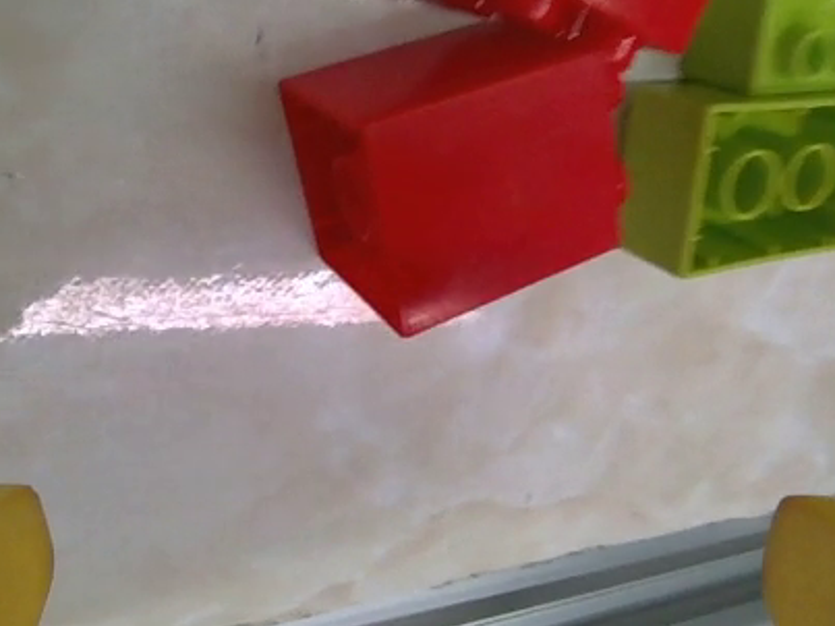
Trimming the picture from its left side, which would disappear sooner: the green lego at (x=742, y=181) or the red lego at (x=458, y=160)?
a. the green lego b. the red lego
b
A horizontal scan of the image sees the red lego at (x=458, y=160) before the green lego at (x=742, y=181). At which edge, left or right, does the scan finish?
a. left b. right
b
